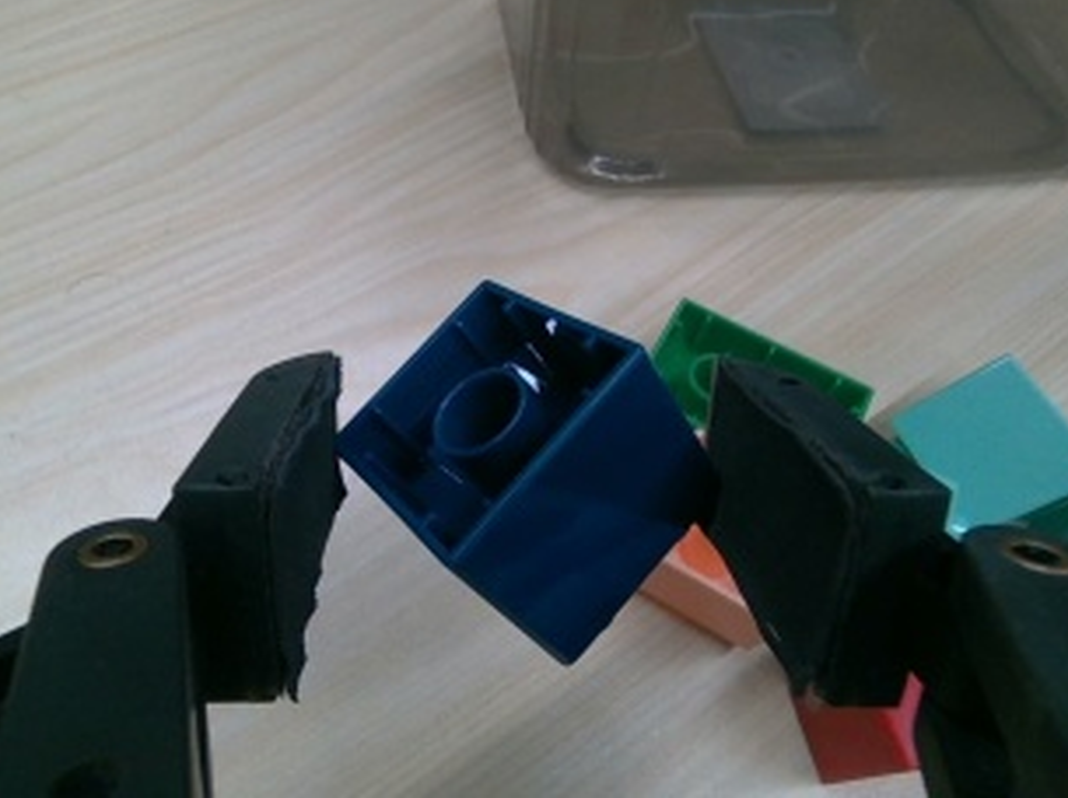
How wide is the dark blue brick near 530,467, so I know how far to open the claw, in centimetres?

4.3 centimetres.

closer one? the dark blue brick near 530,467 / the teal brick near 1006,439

The dark blue brick.

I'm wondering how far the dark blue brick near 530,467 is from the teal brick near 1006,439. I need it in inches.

5.5 inches.

